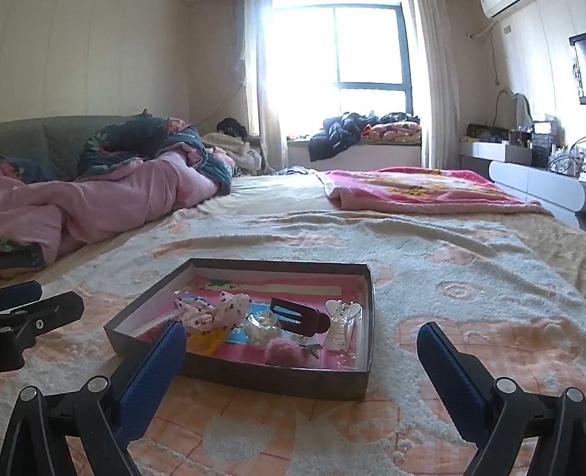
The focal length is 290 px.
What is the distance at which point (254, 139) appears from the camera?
2633 millimetres

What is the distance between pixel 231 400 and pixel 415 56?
3.496 metres

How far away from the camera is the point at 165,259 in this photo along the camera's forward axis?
1.991 feet

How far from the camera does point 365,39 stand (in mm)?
2877

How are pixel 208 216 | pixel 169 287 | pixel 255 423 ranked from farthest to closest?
1. pixel 208 216
2. pixel 169 287
3. pixel 255 423

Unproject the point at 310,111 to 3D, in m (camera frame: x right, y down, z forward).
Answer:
(0.192, -1.496, 3.136)

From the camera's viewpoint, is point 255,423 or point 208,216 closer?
point 255,423

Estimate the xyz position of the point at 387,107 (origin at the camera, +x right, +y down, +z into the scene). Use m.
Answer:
(1.135, -1.599, 3.093)

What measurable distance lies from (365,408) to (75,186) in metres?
0.937

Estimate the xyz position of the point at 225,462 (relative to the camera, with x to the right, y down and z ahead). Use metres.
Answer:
(-0.052, 0.167, 0.161)

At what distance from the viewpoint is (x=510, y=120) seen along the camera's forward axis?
6.987 feet

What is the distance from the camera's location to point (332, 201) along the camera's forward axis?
977mm

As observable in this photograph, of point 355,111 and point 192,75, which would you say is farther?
point 355,111

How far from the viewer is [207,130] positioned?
2.865 metres

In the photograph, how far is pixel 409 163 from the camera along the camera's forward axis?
2.705 metres

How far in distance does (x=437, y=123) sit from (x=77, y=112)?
3.098m

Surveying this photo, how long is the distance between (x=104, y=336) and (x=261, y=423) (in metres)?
0.268

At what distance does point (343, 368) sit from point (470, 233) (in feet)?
1.668

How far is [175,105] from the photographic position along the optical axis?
8.533 ft

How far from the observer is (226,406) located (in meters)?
0.223

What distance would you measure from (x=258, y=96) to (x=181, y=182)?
194.5 centimetres

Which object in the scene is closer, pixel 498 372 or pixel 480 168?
pixel 498 372

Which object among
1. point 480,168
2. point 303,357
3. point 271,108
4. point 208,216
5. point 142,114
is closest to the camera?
point 303,357
